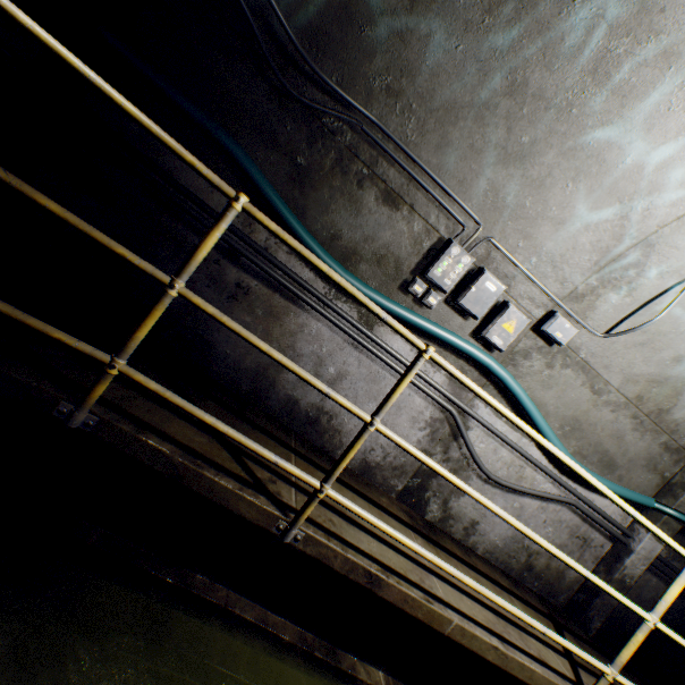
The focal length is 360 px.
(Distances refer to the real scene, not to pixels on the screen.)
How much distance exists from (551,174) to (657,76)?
2.55 ft

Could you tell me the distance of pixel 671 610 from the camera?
14.4 feet

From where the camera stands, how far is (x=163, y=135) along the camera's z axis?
1.52 meters

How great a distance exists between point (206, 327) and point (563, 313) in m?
3.29

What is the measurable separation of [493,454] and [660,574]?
2747mm

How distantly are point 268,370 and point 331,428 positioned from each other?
82 centimetres

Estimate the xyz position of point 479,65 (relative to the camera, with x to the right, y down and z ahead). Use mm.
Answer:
(984, -2001, 2567)

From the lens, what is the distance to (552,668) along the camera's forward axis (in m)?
2.63

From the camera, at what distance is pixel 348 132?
9.55 feet

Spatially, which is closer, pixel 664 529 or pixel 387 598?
pixel 387 598

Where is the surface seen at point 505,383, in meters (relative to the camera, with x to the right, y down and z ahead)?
(1.57, 0.40, 3.48)

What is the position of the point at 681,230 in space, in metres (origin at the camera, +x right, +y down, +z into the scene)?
(2.71, -0.90, 2.85)

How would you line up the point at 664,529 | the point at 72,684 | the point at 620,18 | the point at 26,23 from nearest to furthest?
1. the point at 26,23
2. the point at 72,684
3. the point at 620,18
4. the point at 664,529

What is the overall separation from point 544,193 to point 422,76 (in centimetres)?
135

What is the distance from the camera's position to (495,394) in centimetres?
363

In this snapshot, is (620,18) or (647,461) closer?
(620,18)

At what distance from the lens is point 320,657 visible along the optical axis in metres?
2.33

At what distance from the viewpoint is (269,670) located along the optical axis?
87.0 inches

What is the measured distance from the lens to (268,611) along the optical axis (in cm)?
236

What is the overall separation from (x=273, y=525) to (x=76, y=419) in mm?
1132

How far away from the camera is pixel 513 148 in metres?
2.84

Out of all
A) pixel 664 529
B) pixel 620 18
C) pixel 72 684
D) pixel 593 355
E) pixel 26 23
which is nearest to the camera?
pixel 26 23

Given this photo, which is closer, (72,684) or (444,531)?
(72,684)
